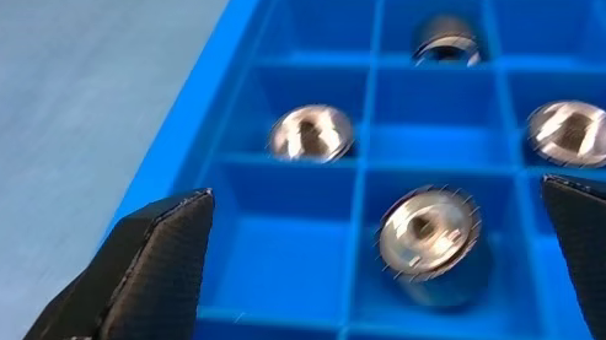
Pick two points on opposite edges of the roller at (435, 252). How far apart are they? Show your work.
Actual size: about 4.2 cm
Opposite edges: (416, 191), (452, 307)
Size in the image = sqrt((452 - 416)^2 + (307 - 191)^2) = 121 px
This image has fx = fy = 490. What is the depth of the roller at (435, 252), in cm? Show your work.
Depth = focal length * actual size / size in the image = 490 * 4.2 / 121 = 17.0 cm
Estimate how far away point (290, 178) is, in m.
0.188
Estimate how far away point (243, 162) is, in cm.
18.5
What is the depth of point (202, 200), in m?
0.096
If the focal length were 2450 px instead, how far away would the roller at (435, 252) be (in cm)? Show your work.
Depth = focal length * actual size / size in the image = 2450 * 4.2 / 121 = 85.0 cm
